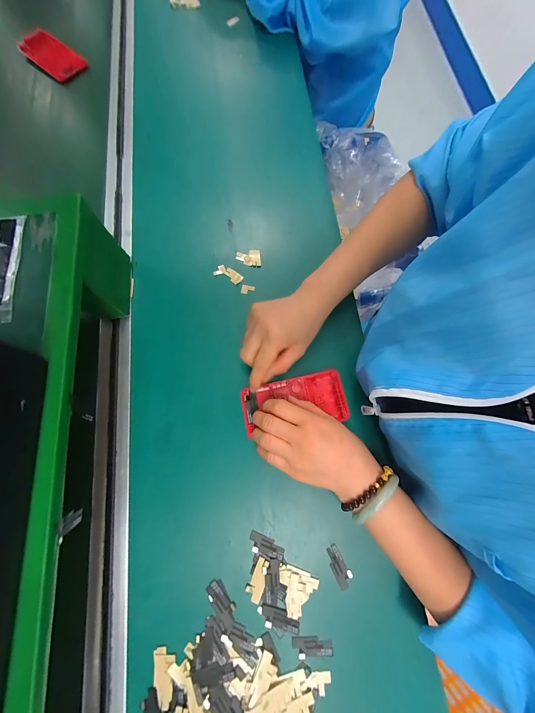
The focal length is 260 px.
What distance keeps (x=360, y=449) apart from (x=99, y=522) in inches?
11.74

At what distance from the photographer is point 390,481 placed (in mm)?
250

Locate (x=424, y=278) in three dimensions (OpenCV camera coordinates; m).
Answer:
(0.139, -0.069, 0.230)

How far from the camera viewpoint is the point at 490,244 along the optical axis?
185 millimetres

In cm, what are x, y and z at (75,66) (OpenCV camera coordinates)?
(-34.6, -52.2, 47.0)

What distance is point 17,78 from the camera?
0.785 metres

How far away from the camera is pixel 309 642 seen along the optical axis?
26.0cm

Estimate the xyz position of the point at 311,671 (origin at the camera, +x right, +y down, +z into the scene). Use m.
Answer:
(0.043, 0.307, 0.254)

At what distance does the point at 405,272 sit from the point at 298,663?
39.3 centimetres

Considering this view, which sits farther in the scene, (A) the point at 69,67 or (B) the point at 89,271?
(A) the point at 69,67

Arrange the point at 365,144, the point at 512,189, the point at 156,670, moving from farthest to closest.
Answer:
the point at 365,144 → the point at 156,670 → the point at 512,189

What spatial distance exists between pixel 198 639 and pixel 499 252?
16.79 inches

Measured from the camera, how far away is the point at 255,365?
29.1cm

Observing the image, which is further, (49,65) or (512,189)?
(49,65)

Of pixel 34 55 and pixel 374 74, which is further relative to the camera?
pixel 374 74

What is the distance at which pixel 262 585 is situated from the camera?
272 mm

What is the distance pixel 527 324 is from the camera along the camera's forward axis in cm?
16.1

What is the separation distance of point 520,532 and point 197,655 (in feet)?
0.999

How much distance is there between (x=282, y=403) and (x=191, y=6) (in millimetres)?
814

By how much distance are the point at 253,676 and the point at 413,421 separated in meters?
0.287

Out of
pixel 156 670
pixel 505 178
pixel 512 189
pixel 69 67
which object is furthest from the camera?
pixel 69 67

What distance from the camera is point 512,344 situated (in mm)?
164

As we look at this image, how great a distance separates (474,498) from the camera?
17.8 cm
